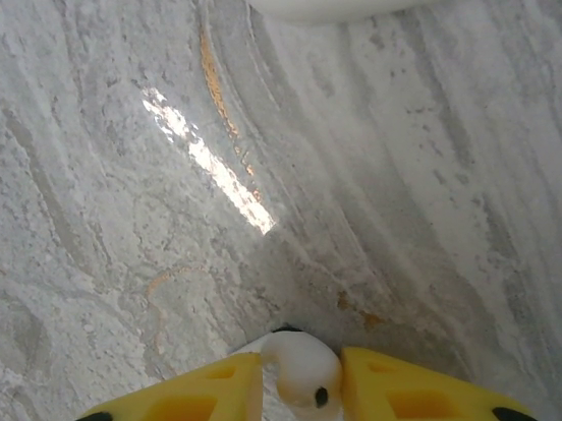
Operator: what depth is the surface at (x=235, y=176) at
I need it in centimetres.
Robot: 8.9 cm
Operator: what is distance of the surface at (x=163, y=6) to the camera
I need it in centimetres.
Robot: 8.3 cm
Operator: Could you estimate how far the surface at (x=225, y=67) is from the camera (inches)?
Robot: 3.2 in
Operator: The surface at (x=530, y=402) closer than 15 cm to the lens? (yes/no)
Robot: Yes
